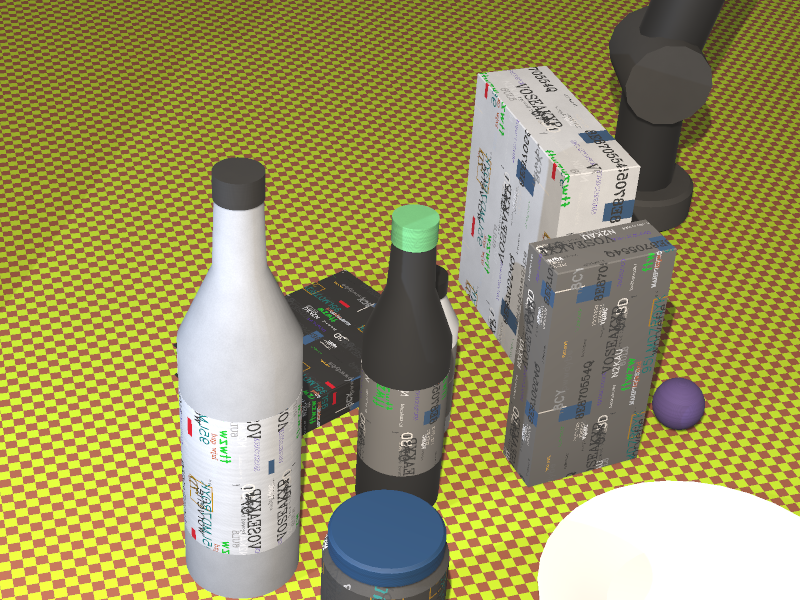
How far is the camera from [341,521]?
87.7cm

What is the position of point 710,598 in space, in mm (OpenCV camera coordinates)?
(207, 199, 980)

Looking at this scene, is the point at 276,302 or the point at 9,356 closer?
the point at 276,302

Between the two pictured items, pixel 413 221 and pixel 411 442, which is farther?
pixel 411 442

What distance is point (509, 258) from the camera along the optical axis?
3.799 ft

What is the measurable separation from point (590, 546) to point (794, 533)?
14.4cm

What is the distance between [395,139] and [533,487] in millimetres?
519

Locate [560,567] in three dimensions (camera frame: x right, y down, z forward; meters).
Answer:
(0.107, 0.178, 0.978)

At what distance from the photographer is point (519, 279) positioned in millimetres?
1145

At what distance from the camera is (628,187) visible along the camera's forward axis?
3.486ft

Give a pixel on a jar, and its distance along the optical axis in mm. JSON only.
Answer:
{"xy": [385, 549], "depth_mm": 860}

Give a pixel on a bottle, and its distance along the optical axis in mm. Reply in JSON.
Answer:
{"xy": [405, 367], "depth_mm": 955}

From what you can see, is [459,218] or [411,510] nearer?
[411,510]

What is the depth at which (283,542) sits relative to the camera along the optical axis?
3.123 ft

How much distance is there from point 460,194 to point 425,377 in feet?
1.518

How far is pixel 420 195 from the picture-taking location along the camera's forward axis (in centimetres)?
139.3

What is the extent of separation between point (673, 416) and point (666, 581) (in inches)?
6.16

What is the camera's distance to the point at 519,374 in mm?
1041

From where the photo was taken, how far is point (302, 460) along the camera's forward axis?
1.077 meters
